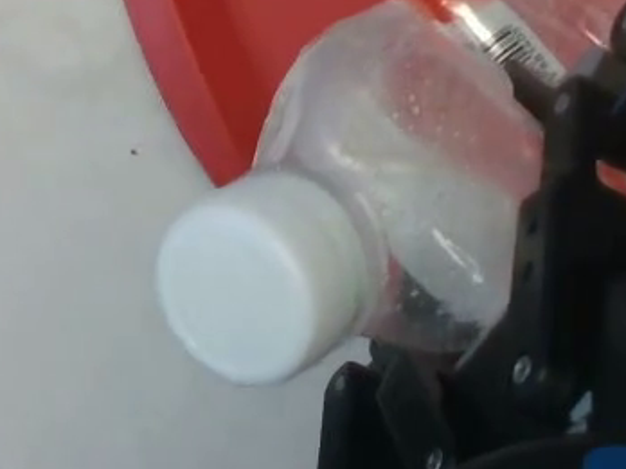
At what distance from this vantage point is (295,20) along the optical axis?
0.490 metres

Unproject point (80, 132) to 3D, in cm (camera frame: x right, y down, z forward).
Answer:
(-11.1, -4.9, 53.6)

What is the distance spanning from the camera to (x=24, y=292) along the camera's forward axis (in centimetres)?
57.2

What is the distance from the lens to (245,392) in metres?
0.555

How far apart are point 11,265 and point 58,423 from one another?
0.090 meters

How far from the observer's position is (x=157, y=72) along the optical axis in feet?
1.586

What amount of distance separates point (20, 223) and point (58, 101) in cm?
6.8

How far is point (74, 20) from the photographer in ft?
1.706

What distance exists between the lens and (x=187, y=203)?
0.532m

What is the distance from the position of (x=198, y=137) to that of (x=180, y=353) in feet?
0.410

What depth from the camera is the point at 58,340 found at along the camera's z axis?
0.575m

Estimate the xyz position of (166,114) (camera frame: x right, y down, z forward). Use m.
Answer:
(-0.068, -0.056, 0.522)

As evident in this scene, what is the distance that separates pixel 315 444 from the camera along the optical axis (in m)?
0.553

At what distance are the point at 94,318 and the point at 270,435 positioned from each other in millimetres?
108

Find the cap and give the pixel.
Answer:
(263, 270)
